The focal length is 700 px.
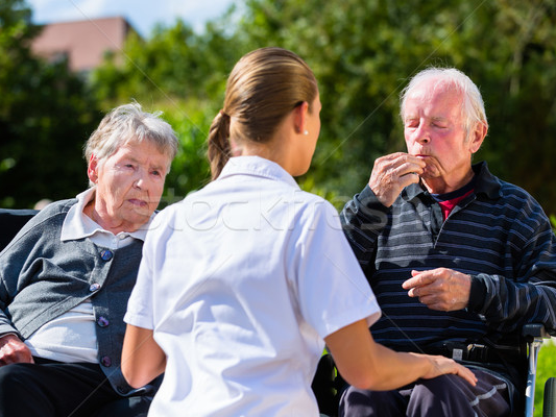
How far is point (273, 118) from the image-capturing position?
5.42 ft

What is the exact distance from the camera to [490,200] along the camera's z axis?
2.63 metres

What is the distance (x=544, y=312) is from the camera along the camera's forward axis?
233 cm

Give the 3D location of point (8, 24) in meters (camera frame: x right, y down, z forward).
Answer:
(-5.51, -3.77, 14.33)

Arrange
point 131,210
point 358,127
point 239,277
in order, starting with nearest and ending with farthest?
point 239,277 → point 131,210 → point 358,127

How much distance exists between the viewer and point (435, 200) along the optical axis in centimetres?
271

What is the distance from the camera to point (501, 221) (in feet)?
8.39

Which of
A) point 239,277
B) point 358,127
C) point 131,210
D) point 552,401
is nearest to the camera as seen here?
point 239,277

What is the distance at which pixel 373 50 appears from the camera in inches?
554

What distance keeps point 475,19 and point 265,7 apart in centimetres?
473

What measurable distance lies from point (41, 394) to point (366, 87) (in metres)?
12.6

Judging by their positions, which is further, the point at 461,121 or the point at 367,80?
the point at 367,80

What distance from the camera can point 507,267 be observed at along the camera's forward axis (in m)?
2.51

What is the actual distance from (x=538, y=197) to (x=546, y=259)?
12787 millimetres

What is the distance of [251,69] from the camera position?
1.68 metres

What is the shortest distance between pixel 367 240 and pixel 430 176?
384mm

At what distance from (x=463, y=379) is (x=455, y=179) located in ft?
3.04

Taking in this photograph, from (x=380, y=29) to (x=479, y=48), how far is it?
211 centimetres

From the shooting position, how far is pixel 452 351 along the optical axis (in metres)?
2.39

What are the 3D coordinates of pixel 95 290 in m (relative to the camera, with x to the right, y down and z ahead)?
(-0.65, 0.29, 2.49)

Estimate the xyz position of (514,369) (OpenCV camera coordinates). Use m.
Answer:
(0.82, 0.56, 2.41)

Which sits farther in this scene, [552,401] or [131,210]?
[131,210]

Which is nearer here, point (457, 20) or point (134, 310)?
point (134, 310)
